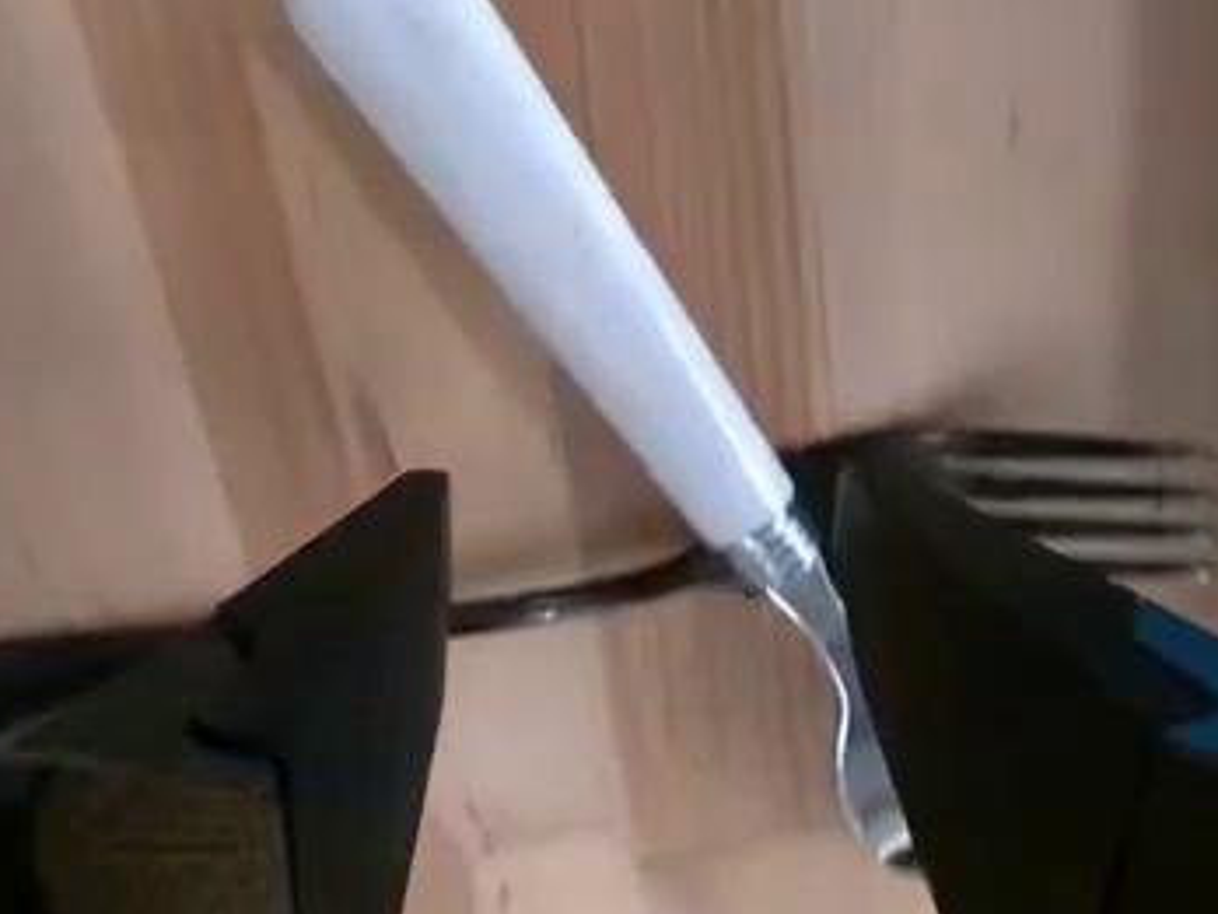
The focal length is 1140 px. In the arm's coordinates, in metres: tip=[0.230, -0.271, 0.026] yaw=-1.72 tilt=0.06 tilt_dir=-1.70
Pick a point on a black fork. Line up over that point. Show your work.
Black fork: pixel (589, 604)
Spot straight below the gripper: (614, 382)
Error right in the picture ≈ -0.002 m
Error up in the picture ≈ -0.036 m
Picture right, in the arm's axes = (cos(yaw), sin(yaw)) = (cos(-1.72), sin(-1.72)) = (-0.149, -0.989)
Picture up, in the arm's axes = (-sin(yaw), cos(yaw)) = (0.989, -0.149)
Move = error right × picture right + error up × picture up = -0.002 × (-0.149, -0.989) + (-0.036) × (0.989, -0.149) = (-0.035, 0.007) m
Target = tip + move = (0.230, -0.271) + (-0.035, 0.007) = (0.195, -0.264) m
Length of the move = √((-0.035)² + 0.007²) = 0.036 m
Lined up before the move (within 0.02 m)? 0.036 ≥ 0.02, so no
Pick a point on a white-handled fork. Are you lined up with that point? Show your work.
White-handled fork: pixel (537, 215)
Spot straight below the gripper: (614, 382)
Error right in the picture ≈ -0.009 m
Error up in the picture ≈ 0.021 m
Picture right, in the arm's axes = (cos(yaw), sin(yaw)) = (cos(-1.72), sin(-1.72)) = (-0.149, -0.989)
Picture up, in the arm's axes = (-sin(yaw), cos(yaw)) = (0.989, -0.149)
Move = error right × picture right + error up × picture up = -0.009 × (-0.149, -0.989) + 0.021 × (0.989, -0.149) = (0.022, 0.006) m
Target = tip + move = (0.230, -0.271) + (0.022, 0.006) = (0.252, -0.265) m
Length of the move = √(0.022² + 0.006²) = 0.023 m
Lined up (within 0.02 m)? 0.023 ≥ 0.02, so no
